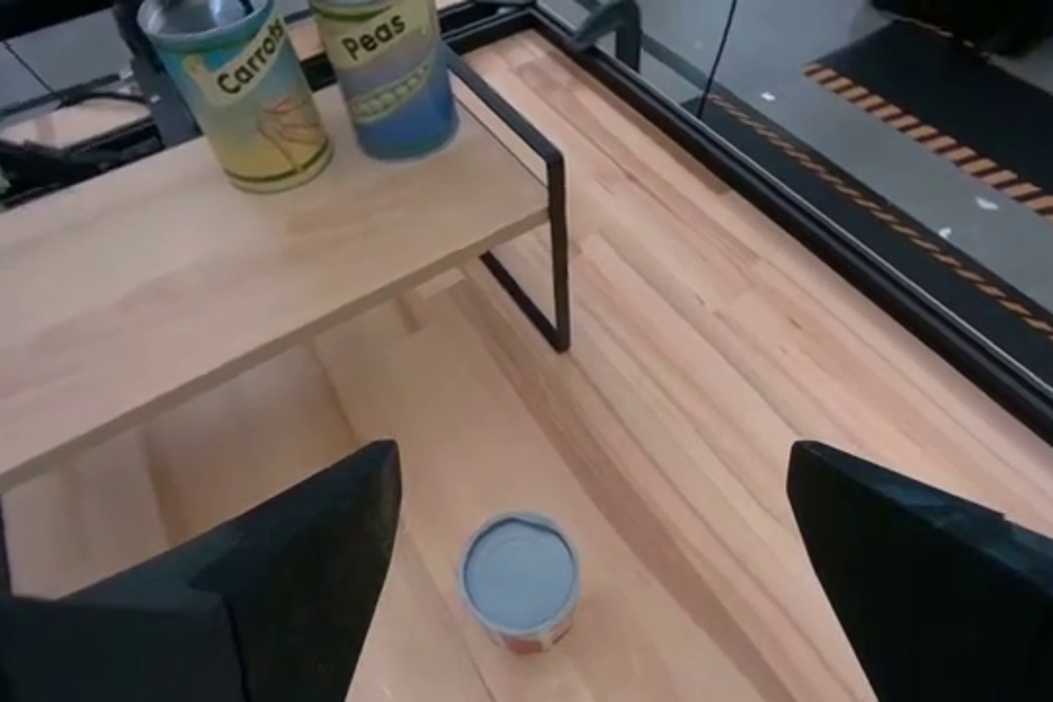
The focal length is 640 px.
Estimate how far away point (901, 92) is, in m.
2.038
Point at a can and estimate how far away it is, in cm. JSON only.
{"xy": [223, 45], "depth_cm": 31.7}
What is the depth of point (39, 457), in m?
0.288
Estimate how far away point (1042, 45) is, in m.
2.126
